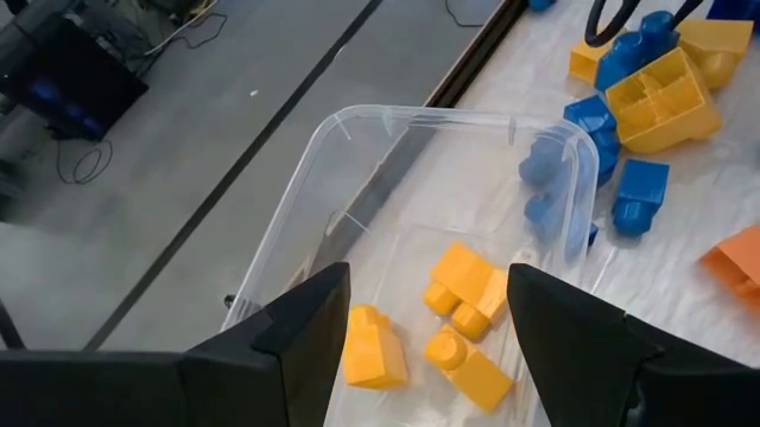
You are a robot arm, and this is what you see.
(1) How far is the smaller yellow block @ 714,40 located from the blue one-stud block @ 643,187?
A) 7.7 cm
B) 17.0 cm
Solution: B
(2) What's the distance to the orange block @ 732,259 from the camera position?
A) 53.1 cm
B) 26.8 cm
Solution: B
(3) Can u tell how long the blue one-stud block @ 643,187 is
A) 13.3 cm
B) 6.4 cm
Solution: B
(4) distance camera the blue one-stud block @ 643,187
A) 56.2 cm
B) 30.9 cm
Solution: B
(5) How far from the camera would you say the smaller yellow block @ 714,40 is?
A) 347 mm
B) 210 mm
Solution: A
